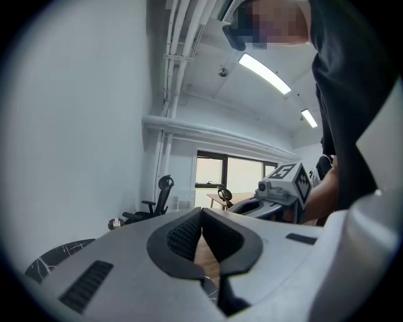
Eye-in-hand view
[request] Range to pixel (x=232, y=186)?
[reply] Roughly 2.75 m
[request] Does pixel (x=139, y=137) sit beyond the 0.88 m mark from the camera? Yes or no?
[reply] Yes
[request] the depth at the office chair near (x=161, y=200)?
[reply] Roughly 1.01 m
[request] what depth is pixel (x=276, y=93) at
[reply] Roughly 1.82 m
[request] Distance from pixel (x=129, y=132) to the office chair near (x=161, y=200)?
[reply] Roughly 0.98 m
